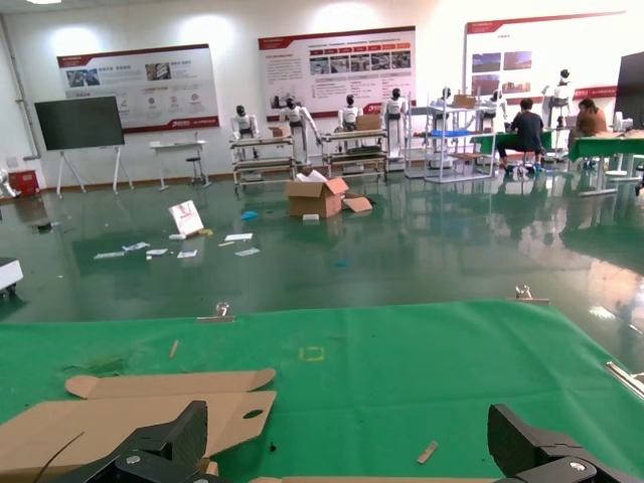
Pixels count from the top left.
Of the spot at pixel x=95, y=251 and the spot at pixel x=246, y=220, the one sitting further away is the spot at pixel x=246, y=220.
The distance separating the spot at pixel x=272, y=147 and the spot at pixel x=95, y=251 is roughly 341 centimetres.
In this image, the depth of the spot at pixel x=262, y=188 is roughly 631 centimetres.
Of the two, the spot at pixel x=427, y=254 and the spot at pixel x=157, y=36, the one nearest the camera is the spot at pixel x=427, y=254.
